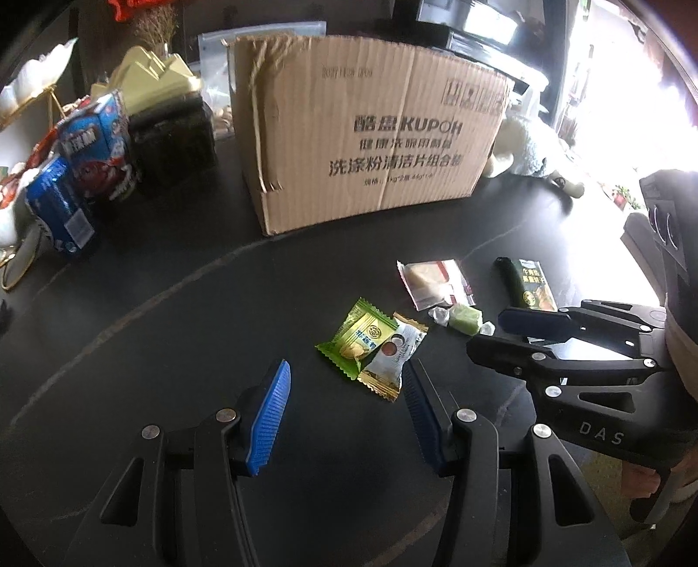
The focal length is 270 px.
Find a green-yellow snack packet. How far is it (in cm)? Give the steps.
Pixel: (367, 327)
Opposite edges: (334, 363), (381, 312)
Size in the image = sqrt((381 - 334)^2 + (363 - 312)^2) = 69 px
True size: about 4.4 cm
Distance = focal length * true size / size in the image = 270 * 4.4 / 69 = 17.2 cm
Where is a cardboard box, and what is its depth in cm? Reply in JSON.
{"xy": [345, 127], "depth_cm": 15.0}
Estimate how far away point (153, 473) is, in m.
0.05
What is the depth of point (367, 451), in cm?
13.4
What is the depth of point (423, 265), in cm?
20.2
